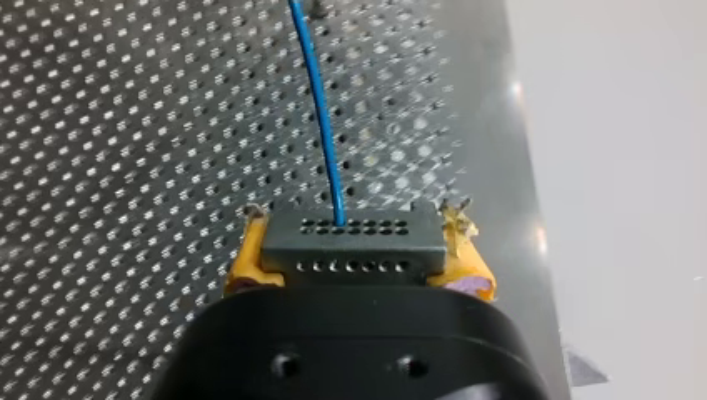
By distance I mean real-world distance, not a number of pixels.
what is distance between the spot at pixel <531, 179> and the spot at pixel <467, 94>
7.6 cm.

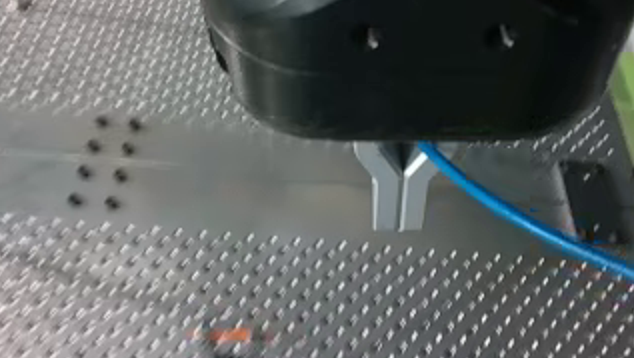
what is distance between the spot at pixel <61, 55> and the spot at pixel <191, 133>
16.8 cm.

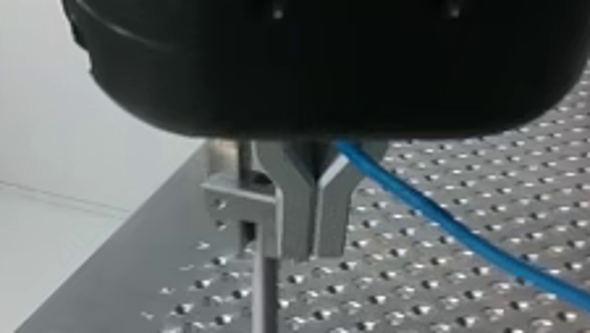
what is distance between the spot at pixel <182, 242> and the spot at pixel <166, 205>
3.7 cm.

